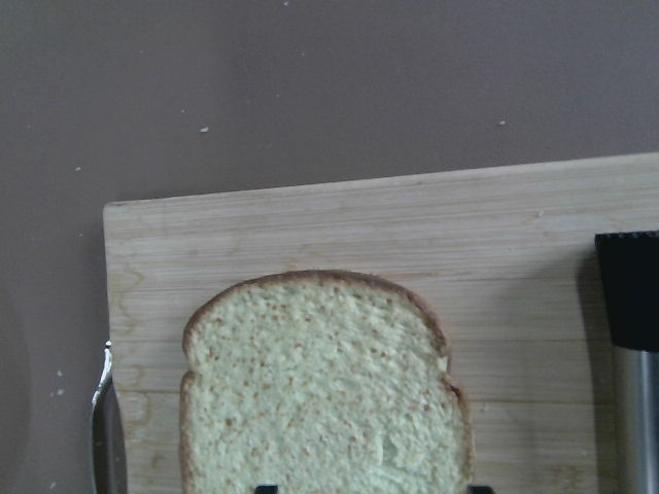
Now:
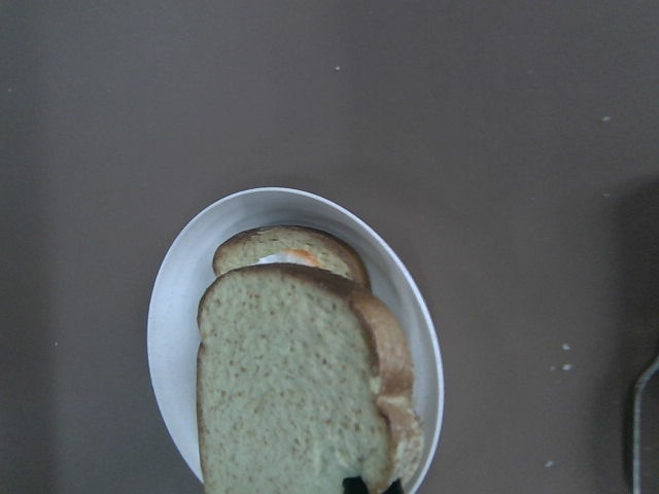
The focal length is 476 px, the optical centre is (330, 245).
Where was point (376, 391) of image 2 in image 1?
moved
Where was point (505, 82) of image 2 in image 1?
[9, 133]
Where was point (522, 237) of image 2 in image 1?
[27, 273]
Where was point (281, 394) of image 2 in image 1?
moved
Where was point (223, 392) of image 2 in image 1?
moved
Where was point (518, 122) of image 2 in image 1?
[19, 169]
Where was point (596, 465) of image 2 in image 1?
[88, 480]
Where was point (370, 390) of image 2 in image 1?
moved
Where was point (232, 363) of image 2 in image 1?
moved
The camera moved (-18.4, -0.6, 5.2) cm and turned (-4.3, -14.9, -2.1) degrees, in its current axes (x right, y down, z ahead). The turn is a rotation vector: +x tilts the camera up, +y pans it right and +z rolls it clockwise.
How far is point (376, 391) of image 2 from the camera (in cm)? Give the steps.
Same point in image 1: it moved, so can't triangulate
Estimated depth ≈ 15.8 cm
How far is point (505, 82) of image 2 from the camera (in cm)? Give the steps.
Same point in image 1: (9, 133)
Lens distortion: small
With the camera's turn undone = (9, 133) rotated by (4.3, 14.9, 2.1) degrees = (165, 102)
Disparity in x = 165 − 505 = -340 px
Pixels from centre = 165 − 330 = -165 px
Depth = (focal length × move right − pixels from centre × move ahead) / disparity = (476 × (-18.4) − (-165) × 5.2) / (-340) = (-8758.4 − (-858)) / (-340) = -7900.4 / (-340) = 23.2 cm
